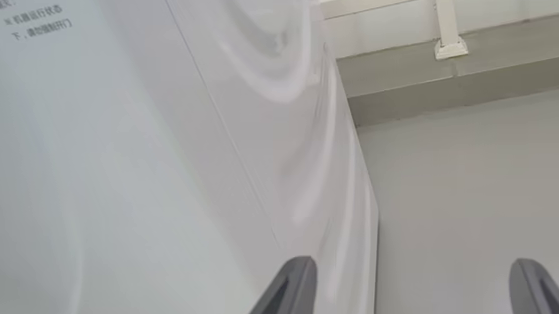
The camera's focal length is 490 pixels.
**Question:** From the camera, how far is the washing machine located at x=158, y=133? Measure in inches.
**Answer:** Around 10.7 in

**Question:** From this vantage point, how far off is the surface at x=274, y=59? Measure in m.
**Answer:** Around 0.445 m

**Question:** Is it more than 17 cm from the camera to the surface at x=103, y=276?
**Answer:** Yes

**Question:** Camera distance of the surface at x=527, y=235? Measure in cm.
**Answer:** Around 66.5 cm

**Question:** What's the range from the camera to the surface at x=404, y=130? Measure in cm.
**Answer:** Around 106.8 cm

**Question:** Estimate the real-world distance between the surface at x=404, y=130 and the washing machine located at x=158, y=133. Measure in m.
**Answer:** Around 0.861 m

